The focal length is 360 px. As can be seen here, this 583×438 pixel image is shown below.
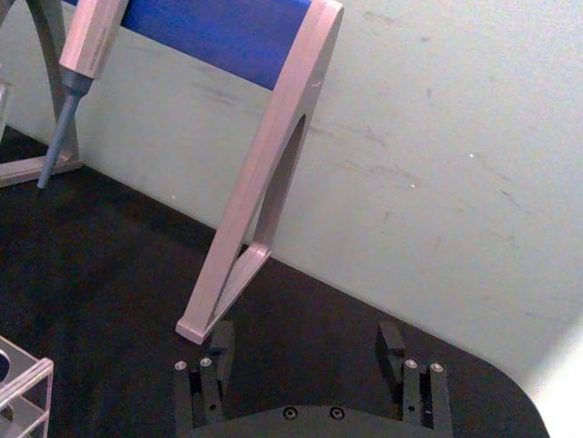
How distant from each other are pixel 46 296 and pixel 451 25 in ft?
1.382

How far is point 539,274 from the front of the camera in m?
0.378

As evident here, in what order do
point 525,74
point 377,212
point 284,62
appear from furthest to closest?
point 377,212
point 525,74
point 284,62

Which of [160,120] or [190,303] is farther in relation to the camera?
[160,120]

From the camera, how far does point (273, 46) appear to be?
25.6 cm

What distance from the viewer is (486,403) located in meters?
0.359

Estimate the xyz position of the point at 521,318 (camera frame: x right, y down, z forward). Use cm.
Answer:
(26.0, 11.1, 39.8)

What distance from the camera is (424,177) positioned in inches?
14.83

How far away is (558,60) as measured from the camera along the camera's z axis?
31.3 cm

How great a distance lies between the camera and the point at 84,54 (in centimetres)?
26.1

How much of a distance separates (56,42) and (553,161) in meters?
0.512

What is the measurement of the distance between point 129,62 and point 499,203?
445 mm

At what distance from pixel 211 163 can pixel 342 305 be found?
232mm

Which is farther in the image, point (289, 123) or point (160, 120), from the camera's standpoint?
point (160, 120)

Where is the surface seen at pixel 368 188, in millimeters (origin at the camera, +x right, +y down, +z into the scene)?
(88, -34, 397)

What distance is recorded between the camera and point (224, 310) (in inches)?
12.86

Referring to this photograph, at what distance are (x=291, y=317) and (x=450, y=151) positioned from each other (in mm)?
233

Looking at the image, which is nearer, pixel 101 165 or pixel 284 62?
pixel 284 62

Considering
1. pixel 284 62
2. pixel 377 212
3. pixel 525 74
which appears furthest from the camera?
pixel 377 212

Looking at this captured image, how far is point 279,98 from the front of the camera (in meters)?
0.255

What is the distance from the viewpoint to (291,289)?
0.408 m

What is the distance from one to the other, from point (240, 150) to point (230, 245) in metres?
0.178

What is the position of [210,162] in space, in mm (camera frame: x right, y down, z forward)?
(-96, -69, 441)
